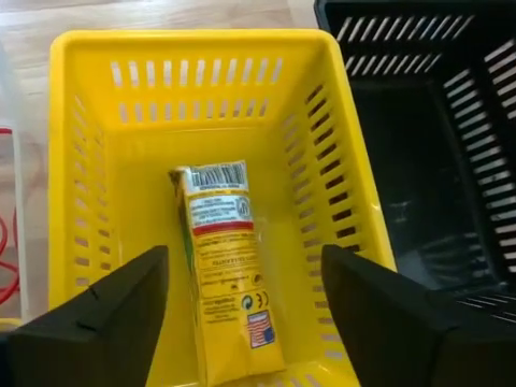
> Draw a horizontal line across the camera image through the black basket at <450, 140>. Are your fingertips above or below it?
Below.
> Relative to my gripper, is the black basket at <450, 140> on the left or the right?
right
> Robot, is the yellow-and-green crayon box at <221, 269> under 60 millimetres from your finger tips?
Yes.
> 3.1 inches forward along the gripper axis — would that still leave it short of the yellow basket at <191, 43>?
No.
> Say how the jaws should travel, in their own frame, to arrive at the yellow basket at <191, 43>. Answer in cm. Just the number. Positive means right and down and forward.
-2.0, -6.5, 4.9
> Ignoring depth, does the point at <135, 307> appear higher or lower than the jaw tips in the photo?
Lower.
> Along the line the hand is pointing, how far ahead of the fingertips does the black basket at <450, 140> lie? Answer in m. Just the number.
0.105
